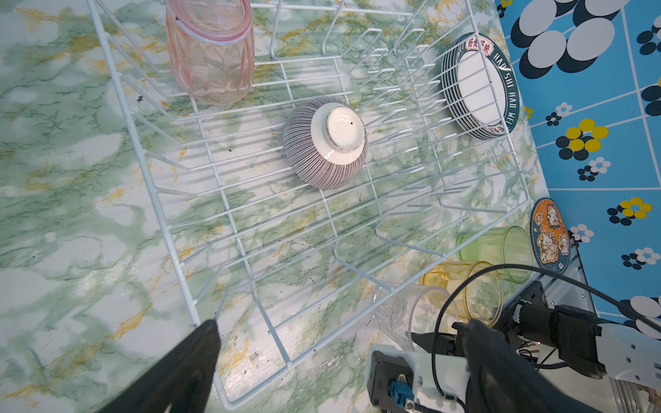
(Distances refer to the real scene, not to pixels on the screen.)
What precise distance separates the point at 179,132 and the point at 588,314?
640 millimetres

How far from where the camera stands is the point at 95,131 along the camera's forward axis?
0.836 feet

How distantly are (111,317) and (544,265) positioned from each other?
2.533ft

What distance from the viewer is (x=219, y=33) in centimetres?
20.0

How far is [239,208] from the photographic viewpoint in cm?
28.2

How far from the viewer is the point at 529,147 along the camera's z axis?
0.599 metres

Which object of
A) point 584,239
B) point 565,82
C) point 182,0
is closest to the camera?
point 182,0

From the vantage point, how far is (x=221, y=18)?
0.660 feet

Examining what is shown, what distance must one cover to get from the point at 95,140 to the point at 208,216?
0.407 feet

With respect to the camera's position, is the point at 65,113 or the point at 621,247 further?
the point at 621,247

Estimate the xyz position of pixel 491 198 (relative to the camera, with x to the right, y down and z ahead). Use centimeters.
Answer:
(34.0, -1.7, 51.5)

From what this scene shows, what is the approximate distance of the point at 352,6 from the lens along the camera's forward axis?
1.308ft

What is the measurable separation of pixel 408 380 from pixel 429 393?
47mm

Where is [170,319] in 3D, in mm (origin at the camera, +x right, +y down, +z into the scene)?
(-163, 106, 272)

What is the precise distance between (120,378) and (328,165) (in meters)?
0.274

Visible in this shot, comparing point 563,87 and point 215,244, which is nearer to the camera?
point 215,244

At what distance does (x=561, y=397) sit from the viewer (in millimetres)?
63

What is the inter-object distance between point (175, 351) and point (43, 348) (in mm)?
260

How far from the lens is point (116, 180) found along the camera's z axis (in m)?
0.260

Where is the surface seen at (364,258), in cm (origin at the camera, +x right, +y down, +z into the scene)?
(5.2, 7.0, 37.5)

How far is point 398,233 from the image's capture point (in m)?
0.405

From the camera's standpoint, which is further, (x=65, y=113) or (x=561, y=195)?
(x=561, y=195)

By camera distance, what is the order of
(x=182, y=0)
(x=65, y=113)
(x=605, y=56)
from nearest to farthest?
1. (x=182, y=0)
2. (x=65, y=113)
3. (x=605, y=56)
